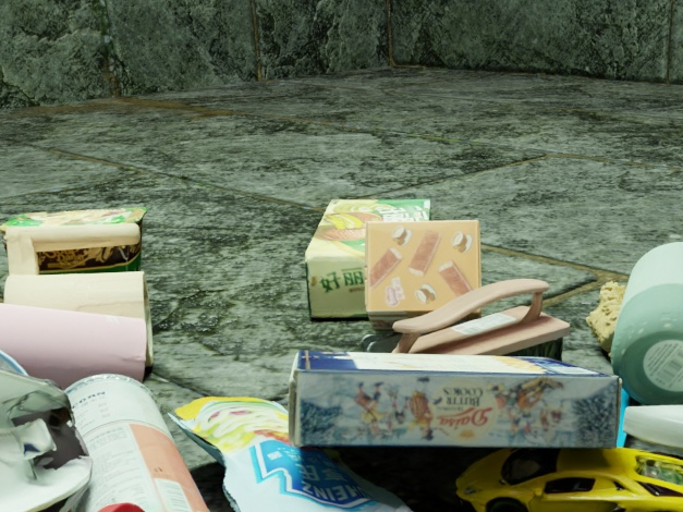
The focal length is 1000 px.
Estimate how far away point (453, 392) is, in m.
0.602
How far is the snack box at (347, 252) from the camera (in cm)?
101.9
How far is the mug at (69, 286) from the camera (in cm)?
81.1
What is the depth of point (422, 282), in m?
0.809
